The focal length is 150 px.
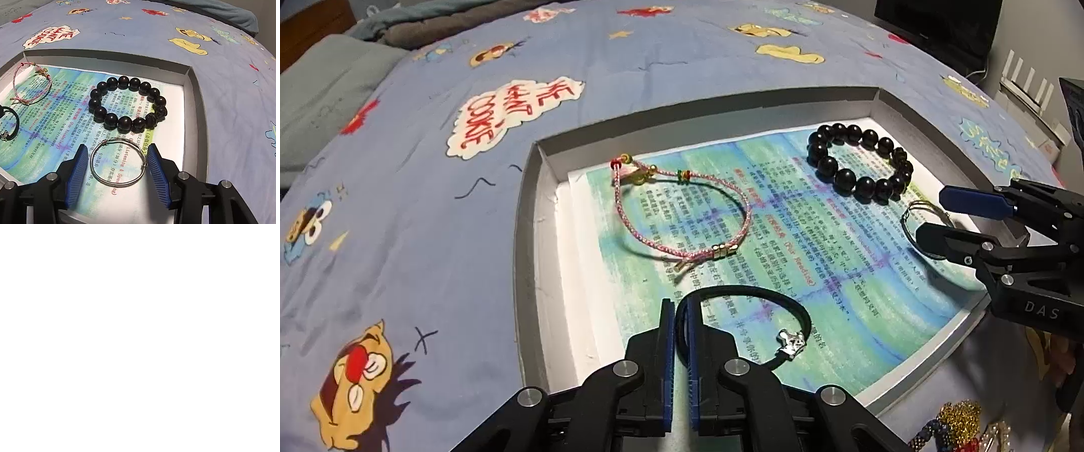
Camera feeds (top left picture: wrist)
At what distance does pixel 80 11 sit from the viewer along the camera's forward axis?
507 millimetres

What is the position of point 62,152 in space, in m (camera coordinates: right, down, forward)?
(-0.071, 0.039, 0.124)

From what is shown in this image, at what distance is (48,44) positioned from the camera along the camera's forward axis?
0.28 metres

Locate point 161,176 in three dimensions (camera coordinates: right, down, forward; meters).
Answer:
(0.015, 0.039, 0.083)

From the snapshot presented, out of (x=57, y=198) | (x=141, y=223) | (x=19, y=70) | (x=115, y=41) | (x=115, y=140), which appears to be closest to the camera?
(x=57, y=198)

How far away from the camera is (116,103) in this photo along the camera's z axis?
173mm

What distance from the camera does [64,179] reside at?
0.07 meters

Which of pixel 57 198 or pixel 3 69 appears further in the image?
pixel 3 69

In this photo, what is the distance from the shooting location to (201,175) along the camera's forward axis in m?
0.10

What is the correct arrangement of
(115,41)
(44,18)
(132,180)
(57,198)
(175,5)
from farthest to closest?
(175,5) > (44,18) > (115,41) > (132,180) > (57,198)

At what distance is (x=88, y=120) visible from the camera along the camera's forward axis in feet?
0.50

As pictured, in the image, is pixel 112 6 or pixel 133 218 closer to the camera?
pixel 133 218

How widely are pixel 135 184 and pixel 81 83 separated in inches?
5.86

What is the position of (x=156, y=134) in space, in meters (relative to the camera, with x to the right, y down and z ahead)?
(0.019, 0.023, 0.149)

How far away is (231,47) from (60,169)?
556mm

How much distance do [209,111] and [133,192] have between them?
13.9cm

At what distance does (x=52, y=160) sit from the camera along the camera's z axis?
0.12 meters

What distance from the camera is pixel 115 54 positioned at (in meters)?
0.20

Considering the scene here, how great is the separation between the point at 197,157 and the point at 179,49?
266 millimetres

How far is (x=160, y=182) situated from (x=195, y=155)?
0.161 ft

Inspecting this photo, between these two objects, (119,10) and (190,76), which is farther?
(119,10)

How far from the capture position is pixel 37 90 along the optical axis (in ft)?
0.58
